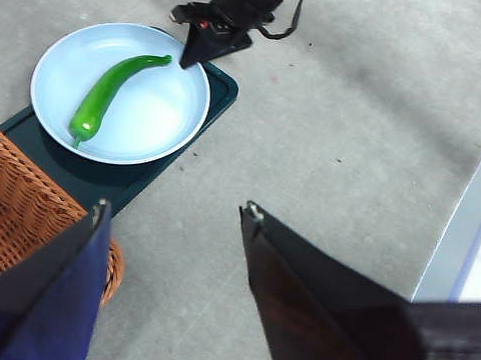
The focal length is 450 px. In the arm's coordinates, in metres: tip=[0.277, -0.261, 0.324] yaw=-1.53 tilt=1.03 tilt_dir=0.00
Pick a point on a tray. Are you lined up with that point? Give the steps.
Tray: at (66, 171)
Spot straight below the gripper: below the image
Error right in the image ≈ -0.097 m
Error up in the image ≈ 0.198 m
Image right, in the arm's axes = (cos(yaw), sin(yaw)) = (cos(-1.53), sin(-1.53)) = (0.041, -0.999)
Image up, in the arm's axes = (-sin(yaw), cos(yaw)) = (0.999, 0.041)
Move = error right · image right + error up · image up = -0.097 · (0.041, -0.999) + 0.198 · (0.999, 0.041) = (0.194, 0.105) m
Target = tip + move = (0.277, -0.261) + (0.194, 0.105) = (0.471, -0.156) m
Length of the move = √(0.194² + 0.105²) = 0.221 m
Lined up (within 0.02 m)? 0.221 ≥ 0.02, so no
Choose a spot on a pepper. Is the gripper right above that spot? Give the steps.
Pepper: at (111, 91)
Spot straight below the gripper: below the image
Error right in the image ≈ -0.057 m
Error up in the image ≈ 0.296 m
Image right, in the arm's axes = (cos(yaw), sin(yaw)) = (cos(-1.53), sin(-1.53)) = (0.041, -0.999)
Image up, in the arm's axes = (-sin(yaw), cos(yaw)) = (0.999, 0.041)
Move = error right · image right + error up · image up = -0.057 · (0.041, -0.999) + 0.296 · (0.999, 0.041) = (0.293, 0.069) m
Target = tip + move = (0.277, -0.261) + (0.293, 0.069) = (0.570, -0.192) m
Length of the move = √(0.293² + 0.069²) = 0.301 m
Lined up (within 0.02 m)? 0.301 ≥ 0.02, so no
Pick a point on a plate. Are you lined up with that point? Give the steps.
Plate: at (150, 119)
Spot straight below the gripper: below the image
Error right in the image ≈ -0.011 m
Error up in the image ≈ 0.271 m
Image right, in the arm's axes = (cos(yaw), sin(yaw)) = (cos(-1.53), sin(-1.53)) = (0.041, -0.999)
Image up, in the arm's axes = (-sin(yaw), cos(yaw)) = (0.999, 0.041)
Move = error right · image right + error up · image up = -0.011 · (0.041, -0.999) + 0.271 · (0.999, 0.041) = (0.270, 0.022) m
Target = tip + move = (0.277, -0.261) + (0.270, 0.022) = (0.547, -0.239) m
Length of the move = √(0.270² + 0.022²) = 0.271 m
Lined up (within 0.02 m)? 0.271 ≥ 0.02, so no
